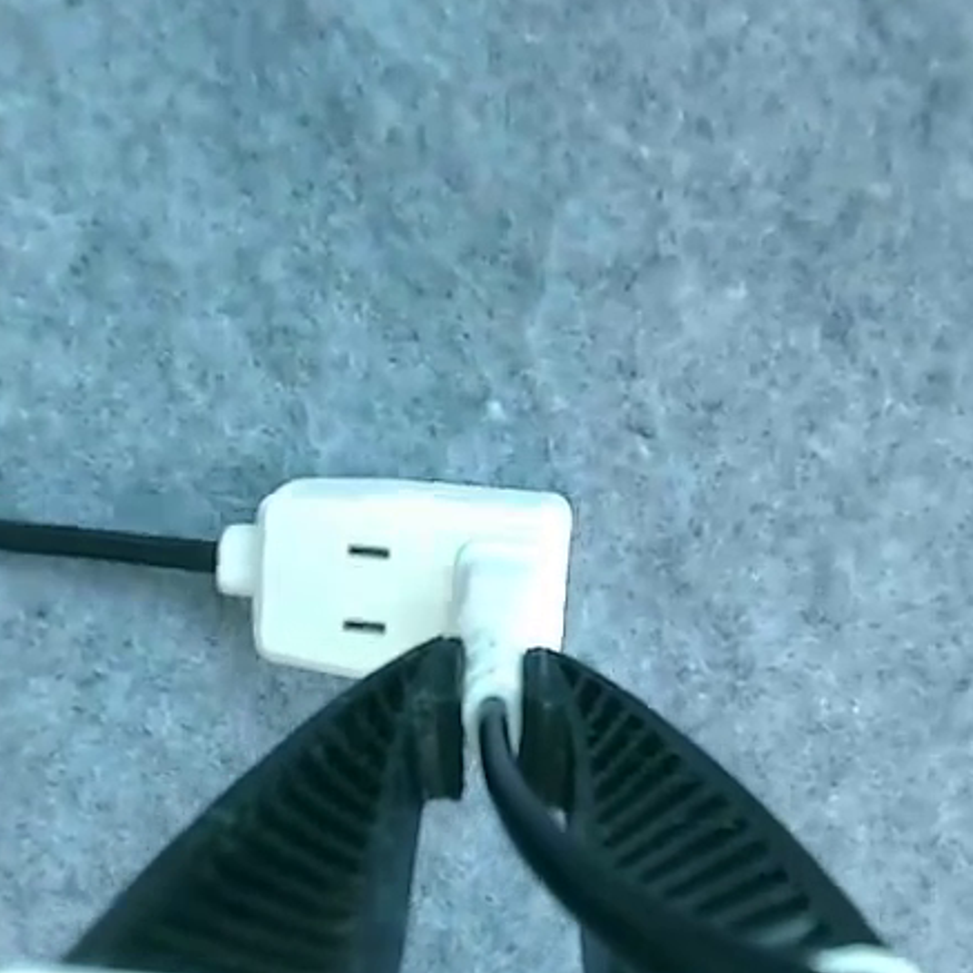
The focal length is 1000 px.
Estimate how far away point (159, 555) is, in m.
0.172
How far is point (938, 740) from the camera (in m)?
0.181
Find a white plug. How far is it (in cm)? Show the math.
Location: (350, 566)
Opposite edges: (217, 577), (566, 577)
Size in pixels = 566 - 217 = 349 px
True size: about 5.8 cm
Depth = focal length * true size / size in pixels = 1000 * 5.8 / 349 = 16.6 cm
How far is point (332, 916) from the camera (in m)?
0.085
